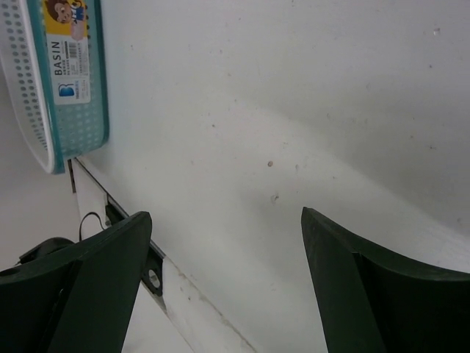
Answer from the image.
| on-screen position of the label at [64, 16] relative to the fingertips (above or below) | above |
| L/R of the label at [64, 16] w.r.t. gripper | left |
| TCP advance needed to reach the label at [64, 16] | 27.5 centimeters |
